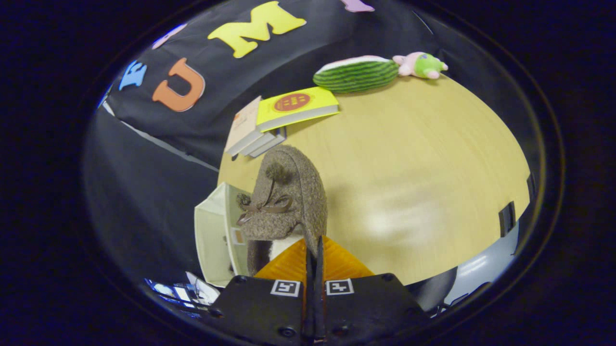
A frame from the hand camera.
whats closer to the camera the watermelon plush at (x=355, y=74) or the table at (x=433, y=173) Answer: Should be the table.
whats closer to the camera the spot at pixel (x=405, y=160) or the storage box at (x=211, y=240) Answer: Should be the spot at pixel (x=405, y=160).
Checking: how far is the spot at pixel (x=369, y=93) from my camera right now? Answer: 45.2 centimeters.
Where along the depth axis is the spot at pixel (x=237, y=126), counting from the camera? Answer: 55.6 centimeters, roughly.
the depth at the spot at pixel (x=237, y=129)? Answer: Roughly 53.8 centimeters.
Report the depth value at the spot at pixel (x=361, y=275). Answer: Close to 7.9 centimeters.
